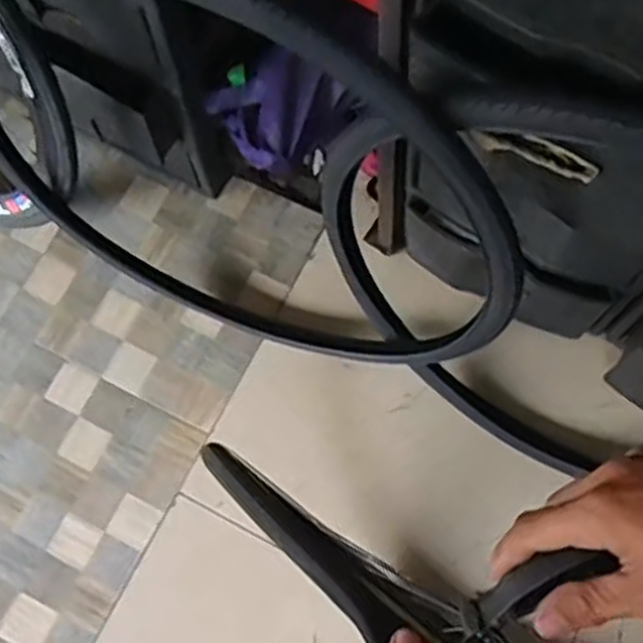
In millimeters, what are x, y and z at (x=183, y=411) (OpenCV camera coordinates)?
(-212, 138, 1177)

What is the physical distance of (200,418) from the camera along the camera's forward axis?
117.1 cm

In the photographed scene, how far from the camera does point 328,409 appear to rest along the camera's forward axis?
3.759ft

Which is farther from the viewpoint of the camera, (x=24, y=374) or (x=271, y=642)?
(x=24, y=374)

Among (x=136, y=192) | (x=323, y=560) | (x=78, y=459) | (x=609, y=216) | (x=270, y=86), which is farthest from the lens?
(x=136, y=192)

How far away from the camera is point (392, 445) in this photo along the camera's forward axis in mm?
1130

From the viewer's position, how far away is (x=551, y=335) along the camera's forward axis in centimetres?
116.9

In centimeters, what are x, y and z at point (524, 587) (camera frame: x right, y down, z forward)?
(11.3, 14.8, 42.0)

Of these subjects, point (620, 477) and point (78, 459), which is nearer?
point (620, 477)

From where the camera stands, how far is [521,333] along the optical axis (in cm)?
117.6

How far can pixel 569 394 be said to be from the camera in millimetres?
1150

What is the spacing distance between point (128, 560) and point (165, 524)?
2.90 inches

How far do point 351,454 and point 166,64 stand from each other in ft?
1.940

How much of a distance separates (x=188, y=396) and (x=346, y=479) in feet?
0.908

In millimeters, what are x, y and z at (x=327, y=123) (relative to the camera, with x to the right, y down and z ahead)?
(10, -287, 1130)

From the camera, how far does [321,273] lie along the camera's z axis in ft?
4.045

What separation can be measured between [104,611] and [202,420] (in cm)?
31.0

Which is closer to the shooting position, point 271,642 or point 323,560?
point 323,560

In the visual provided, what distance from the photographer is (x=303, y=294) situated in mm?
1228

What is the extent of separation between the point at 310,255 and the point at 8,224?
50.6 cm

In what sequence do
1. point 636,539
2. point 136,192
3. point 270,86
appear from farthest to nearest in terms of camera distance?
1. point 136,192
2. point 270,86
3. point 636,539

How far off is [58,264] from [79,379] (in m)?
0.200

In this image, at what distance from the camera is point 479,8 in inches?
25.18
